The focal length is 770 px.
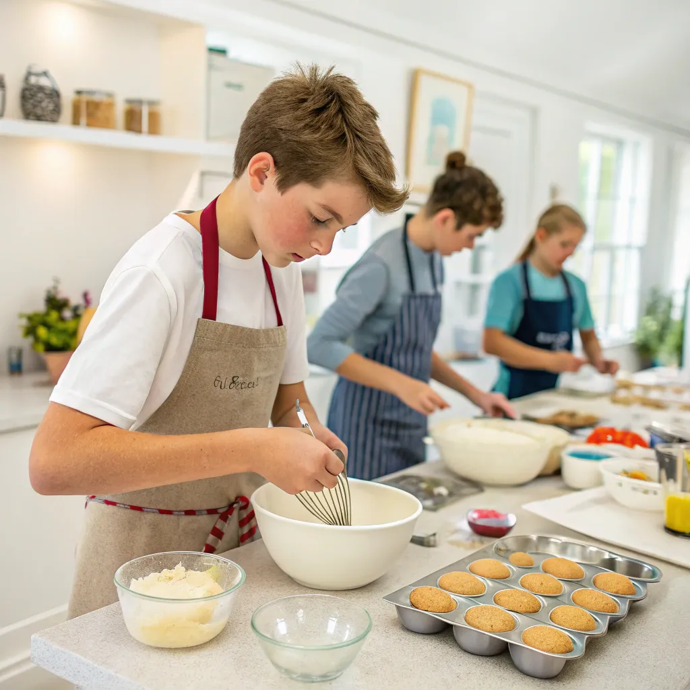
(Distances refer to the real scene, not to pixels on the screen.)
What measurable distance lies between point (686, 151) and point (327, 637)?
24.1 ft

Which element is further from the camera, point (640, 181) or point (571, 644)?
point (640, 181)

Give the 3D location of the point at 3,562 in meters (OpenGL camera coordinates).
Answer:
(-1.01, -0.64, -2.28)

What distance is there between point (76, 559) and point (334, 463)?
0.60m

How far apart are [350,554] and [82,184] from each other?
219cm

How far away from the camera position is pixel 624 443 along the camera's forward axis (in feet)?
7.16

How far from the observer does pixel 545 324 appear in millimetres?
3348

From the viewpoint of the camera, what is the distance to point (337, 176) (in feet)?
3.78

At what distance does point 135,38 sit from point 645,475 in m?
2.44

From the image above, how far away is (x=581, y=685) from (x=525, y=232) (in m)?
4.49

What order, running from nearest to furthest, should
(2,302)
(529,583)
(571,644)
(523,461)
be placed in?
(571,644), (529,583), (523,461), (2,302)

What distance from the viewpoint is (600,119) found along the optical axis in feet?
19.2

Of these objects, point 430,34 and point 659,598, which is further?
point 430,34

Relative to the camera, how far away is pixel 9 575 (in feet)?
7.55

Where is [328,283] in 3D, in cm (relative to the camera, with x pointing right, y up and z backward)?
(-9, 32, -401)

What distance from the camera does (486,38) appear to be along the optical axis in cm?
444

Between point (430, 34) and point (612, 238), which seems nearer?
point (430, 34)

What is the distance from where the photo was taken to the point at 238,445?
1.13 meters

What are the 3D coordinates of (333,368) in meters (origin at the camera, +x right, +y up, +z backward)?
(-0.04, -0.07, -2.32)

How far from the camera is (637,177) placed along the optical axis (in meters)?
6.78

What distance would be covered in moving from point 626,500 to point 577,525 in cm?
20

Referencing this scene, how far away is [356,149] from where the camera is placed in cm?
116

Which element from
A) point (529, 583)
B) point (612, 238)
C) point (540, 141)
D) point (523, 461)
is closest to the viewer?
point (529, 583)
